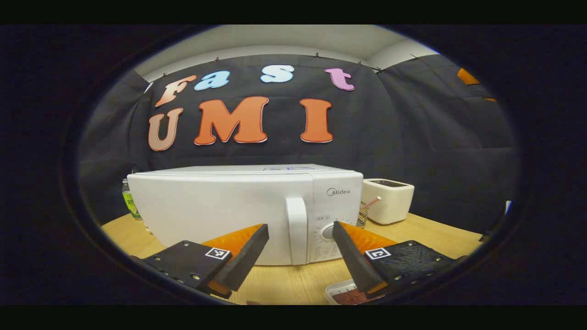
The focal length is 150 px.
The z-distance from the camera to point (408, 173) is 774 mm.
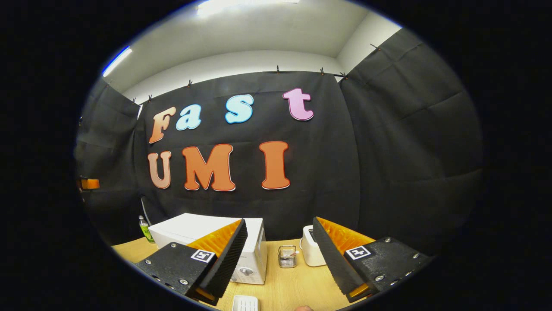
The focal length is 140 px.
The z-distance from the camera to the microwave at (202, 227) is 388 mm.
